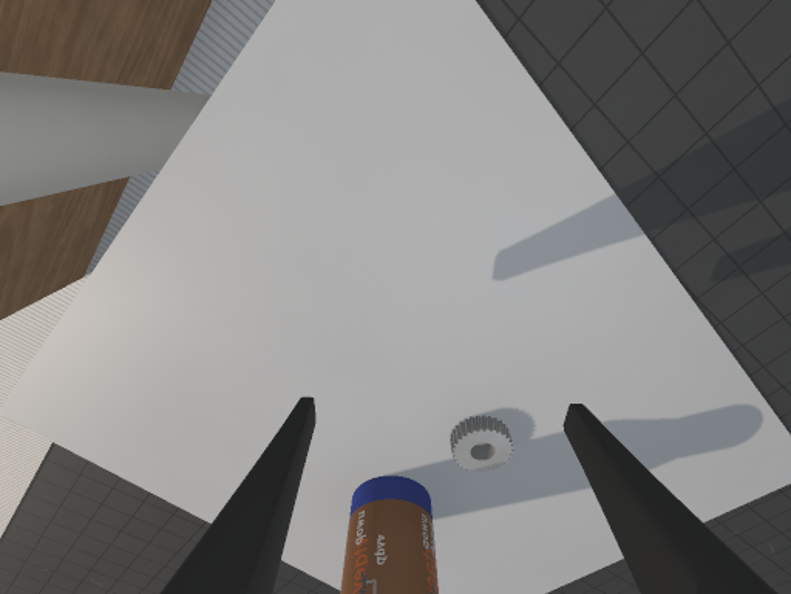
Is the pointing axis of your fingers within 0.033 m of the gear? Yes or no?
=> no
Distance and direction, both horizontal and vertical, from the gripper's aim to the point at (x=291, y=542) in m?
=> left by 0.087 m / down by 0.167 m
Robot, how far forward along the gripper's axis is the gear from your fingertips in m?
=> 0.047 m
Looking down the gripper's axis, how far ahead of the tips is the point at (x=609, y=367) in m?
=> 0.053 m
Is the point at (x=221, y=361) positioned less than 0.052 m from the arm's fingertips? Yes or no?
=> no
